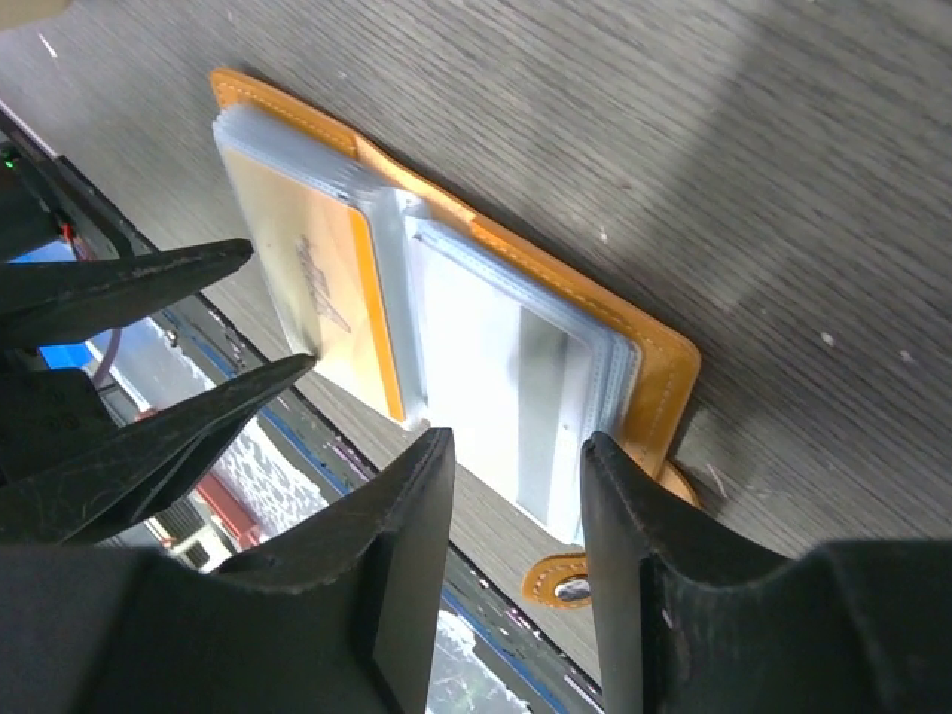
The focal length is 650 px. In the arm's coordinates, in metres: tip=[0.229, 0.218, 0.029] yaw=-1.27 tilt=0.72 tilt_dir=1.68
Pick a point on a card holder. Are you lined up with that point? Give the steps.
Card holder: pixel (326, 211)
Spot straight below the gripper: (545, 414)
Offset right in the picture: about -0.065 m
Offset up in the picture: about 0.034 m
Picture right, in the arm's axes = (cos(yaw), sin(yaw)) = (cos(-1.27), sin(-1.27)) = (0.296, -0.955)
Picture up, in the arm's axes = (-sin(yaw), cos(yaw)) = (0.955, 0.296)
Move = offset right * picture right + offset up * picture up = -0.065 * (0.296, -0.955) + 0.034 * (0.955, 0.296) = (0.013, 0.072) m
New position = tip + move = (0.229, 0.218) + (0.013, 0.072) = (0.242, 0.290) m
Distance to move = sqrt(0.013^2 + 0.072^2) = 0.073 m
Lined up (within 0.02 m)? 0.073 >= 0.02, so no
